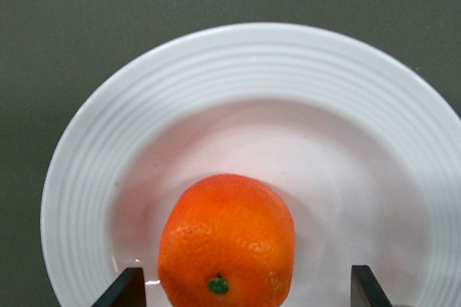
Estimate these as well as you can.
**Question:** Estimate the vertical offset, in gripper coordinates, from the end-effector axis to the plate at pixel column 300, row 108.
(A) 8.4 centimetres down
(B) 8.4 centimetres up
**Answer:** B

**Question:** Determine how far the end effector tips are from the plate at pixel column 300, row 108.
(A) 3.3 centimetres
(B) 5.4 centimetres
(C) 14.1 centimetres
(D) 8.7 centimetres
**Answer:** D

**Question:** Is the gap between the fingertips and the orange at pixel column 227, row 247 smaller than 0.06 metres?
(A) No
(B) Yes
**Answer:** B

